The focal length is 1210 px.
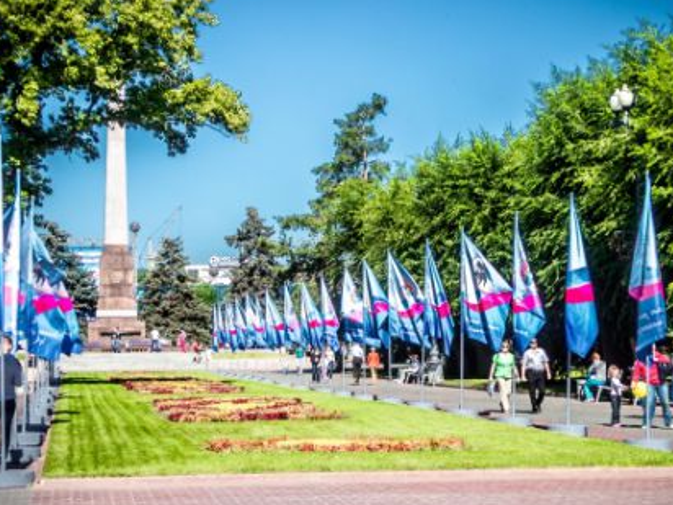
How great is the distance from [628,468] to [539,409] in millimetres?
14911

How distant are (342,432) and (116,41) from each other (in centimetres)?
2423

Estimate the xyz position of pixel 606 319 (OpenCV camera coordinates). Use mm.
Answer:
(10258, 2542, 45814)

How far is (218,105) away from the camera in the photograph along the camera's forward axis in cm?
4645

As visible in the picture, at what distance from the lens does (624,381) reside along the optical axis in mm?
44909

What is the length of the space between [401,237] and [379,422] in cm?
4120

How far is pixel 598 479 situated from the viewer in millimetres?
17380

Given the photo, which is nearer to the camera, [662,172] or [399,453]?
[399,453]

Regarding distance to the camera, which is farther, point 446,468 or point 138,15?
point 138,15

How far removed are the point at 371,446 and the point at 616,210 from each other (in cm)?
2355

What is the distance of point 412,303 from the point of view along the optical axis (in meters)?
35.8

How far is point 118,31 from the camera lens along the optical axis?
4495 cm

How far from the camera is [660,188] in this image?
38.0m

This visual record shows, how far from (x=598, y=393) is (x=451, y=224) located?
23347 millimetres

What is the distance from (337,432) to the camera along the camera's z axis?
82.0 ft

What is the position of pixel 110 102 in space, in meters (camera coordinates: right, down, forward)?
(-8.65, -5.75, 46.53)

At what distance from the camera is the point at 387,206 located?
2931 inches

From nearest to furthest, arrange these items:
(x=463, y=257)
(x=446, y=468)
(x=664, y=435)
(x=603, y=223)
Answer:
1. (x=446, y=468)
2. (x=664, y=435)
3. (x=463, y=257)
4. (x=603, y=223)

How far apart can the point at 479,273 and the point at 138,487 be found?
46.3 ft

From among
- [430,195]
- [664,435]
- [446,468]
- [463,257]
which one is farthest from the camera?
[430,195]

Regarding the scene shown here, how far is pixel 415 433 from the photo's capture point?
24.5 meters

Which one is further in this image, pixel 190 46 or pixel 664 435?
pixel 190 46

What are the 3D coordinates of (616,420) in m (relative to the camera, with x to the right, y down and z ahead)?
(6.47, 3.89, 27.89)
